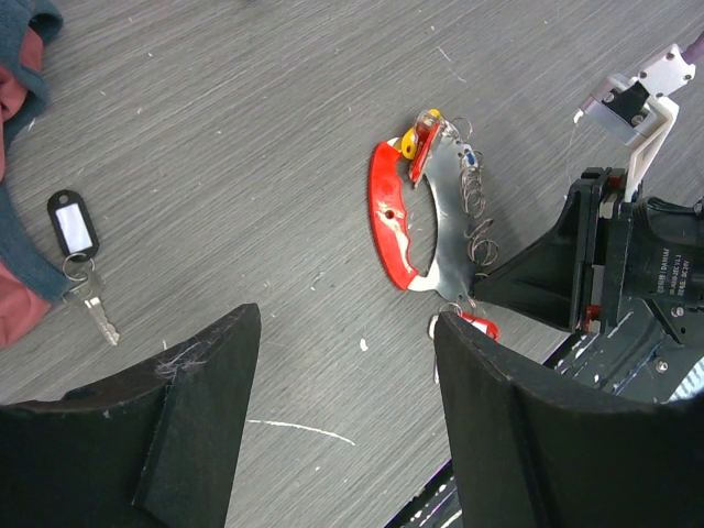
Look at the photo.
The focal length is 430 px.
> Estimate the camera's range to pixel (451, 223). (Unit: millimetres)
Roughly 354 millimetres from the viewpoint.
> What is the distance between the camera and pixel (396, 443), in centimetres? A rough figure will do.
It's roughly 32 centimetres from the lens.
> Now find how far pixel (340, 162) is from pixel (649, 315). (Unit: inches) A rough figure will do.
Roughly 13 inches in a straight line.
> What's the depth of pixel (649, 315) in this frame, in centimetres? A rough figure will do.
41 centimetres.
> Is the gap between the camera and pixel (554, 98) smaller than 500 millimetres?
Yes
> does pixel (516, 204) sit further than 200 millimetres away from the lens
Yes
